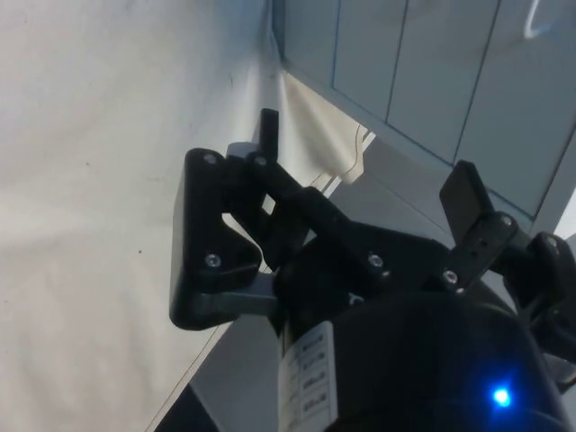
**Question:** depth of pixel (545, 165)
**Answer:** 365 millimetres

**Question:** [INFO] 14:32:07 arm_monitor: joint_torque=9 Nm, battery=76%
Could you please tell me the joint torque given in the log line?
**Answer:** 9 Nm

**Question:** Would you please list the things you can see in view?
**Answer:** Black gripper, blue light, white label, pale sheet, grey panelled surface

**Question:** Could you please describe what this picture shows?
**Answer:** A black robotic gripper with a glowing blue light is seen up close in front of a pale, slightly wrinkled sheet and a grey panelled surface.

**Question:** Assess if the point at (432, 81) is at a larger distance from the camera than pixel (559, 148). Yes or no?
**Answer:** yes

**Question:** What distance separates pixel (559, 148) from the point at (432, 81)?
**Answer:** 110 millimetres

